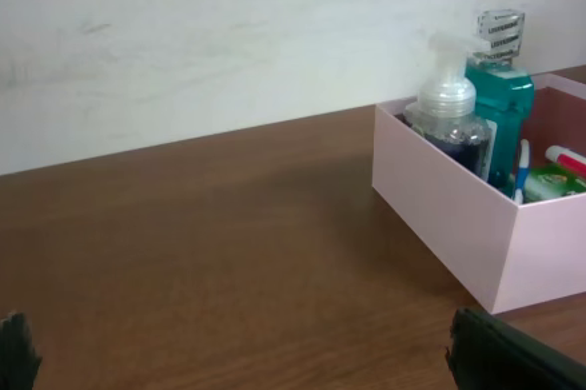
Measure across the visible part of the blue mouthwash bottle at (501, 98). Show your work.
Actual size ≈ 13.0 cm
Endpoints: (490, 10), (511, 169)
Apparent size = √((511 - 490)² + (169 - 10)²) = 160 px
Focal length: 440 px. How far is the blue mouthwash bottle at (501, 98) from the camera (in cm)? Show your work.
Depth = focal length · actual size / apparent size = 440 · 13.0 / 160 = 35.8 cm
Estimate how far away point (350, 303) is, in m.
0.323
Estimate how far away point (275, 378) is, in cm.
27.5
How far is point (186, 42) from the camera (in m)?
0.579
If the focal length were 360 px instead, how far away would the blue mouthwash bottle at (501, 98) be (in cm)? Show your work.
Depth = focal length · actual size / apparent size = 360 · 13.0 / 160 = 29.2 cm
